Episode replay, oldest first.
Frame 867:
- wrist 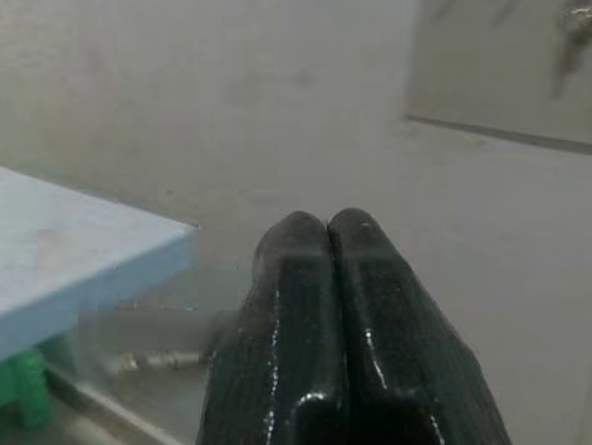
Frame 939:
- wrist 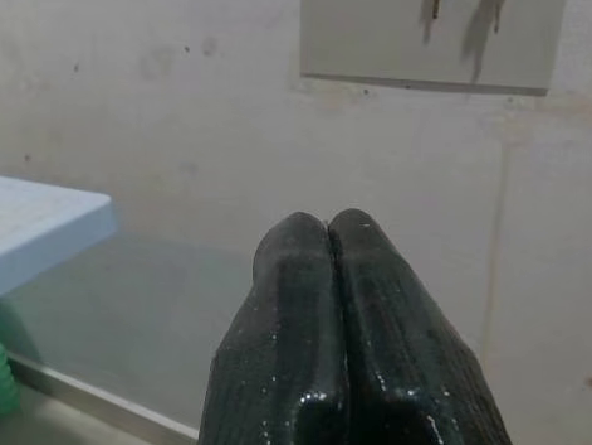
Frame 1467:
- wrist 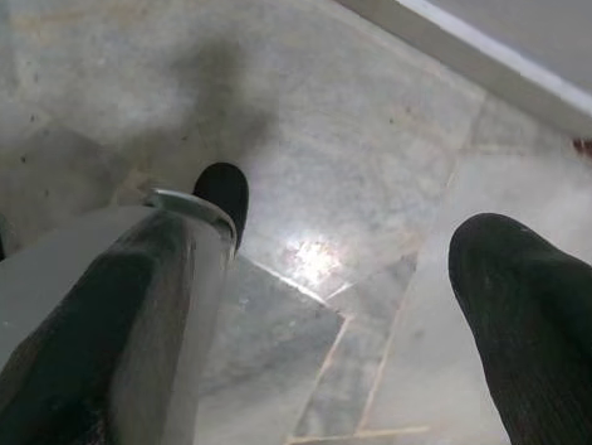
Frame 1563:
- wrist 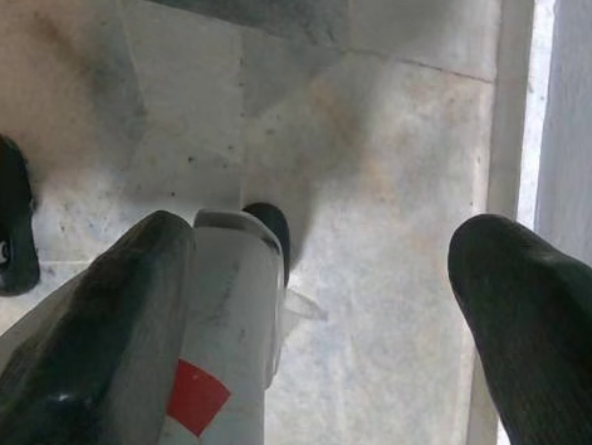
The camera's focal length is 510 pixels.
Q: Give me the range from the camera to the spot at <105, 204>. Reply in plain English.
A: That's 61.3 centimeters.
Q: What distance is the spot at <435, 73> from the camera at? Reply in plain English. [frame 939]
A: Depth: 58.9 centimeters.
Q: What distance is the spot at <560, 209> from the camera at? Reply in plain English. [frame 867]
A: Approximately 55.3 centimeters.
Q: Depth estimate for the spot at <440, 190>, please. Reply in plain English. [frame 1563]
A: The depth is 60.9 centimeters.
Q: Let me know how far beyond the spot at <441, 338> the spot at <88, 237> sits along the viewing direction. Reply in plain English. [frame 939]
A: Roughly 54.2 centimeters.
